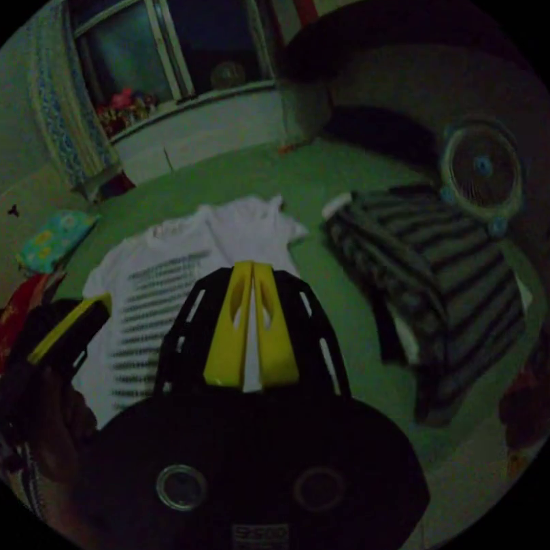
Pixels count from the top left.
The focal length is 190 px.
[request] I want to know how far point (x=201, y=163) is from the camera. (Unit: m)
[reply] approx. 1.36 m
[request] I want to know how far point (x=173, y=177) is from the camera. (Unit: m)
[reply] approx. 1.25 m
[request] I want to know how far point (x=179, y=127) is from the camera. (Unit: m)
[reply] approx. 1.25 m
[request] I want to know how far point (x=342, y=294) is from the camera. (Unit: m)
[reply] approx. 0.39 m
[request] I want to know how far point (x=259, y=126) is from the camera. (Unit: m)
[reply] approx. 1.41 m
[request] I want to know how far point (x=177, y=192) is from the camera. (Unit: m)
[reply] approx. 0.99 m
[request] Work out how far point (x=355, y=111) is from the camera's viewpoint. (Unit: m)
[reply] approx. 1.08 m
